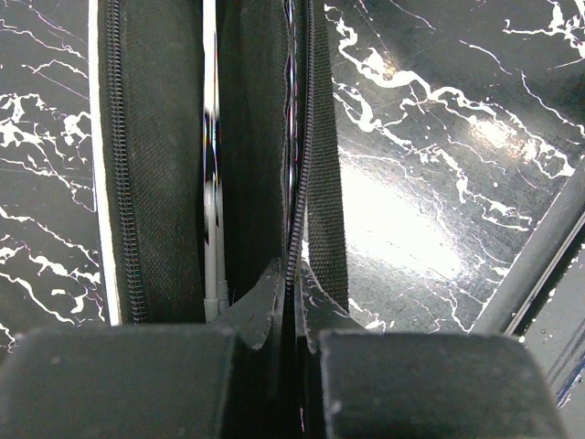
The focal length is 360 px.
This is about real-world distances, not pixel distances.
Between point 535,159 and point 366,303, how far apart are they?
19.5 cm

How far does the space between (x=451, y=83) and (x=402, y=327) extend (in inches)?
8.51

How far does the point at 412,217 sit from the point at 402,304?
0.252 ft

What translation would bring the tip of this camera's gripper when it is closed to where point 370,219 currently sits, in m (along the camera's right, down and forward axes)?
(0.068, -0.022, 0.159)

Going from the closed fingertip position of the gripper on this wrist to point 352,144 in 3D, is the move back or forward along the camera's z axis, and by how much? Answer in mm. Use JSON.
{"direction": "forward", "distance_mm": 154}

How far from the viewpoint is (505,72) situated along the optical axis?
30.4 centimetres

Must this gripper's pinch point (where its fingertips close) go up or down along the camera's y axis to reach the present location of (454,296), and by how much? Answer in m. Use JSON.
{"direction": "down", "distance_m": 0.046}

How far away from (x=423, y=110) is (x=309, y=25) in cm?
20.4

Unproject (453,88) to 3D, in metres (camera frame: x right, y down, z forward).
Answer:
(0.137, -0.116, 0.304)

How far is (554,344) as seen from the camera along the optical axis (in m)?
0.32

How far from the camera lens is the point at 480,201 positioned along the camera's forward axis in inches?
12.22

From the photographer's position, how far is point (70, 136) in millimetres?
295

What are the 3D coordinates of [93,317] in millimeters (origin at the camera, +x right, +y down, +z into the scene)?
(-173, 82, 305)

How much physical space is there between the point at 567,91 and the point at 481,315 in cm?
21.0

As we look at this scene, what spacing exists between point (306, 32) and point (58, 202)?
26.9cm

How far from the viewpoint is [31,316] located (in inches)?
11.93

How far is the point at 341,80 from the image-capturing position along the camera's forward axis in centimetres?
30.0

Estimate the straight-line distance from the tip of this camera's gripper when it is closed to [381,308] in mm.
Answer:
190

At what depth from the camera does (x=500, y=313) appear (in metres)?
0.32

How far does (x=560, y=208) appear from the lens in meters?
0.32

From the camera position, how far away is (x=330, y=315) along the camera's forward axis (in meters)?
0.09

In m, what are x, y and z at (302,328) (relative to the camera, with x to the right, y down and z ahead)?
(0.002, 0.024, 0.080)
